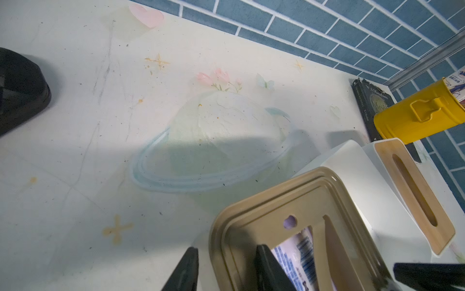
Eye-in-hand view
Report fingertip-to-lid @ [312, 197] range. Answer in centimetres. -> 6.7 cm
